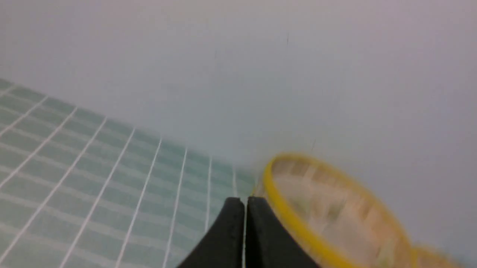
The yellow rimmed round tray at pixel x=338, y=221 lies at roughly 55 cm from the camera.
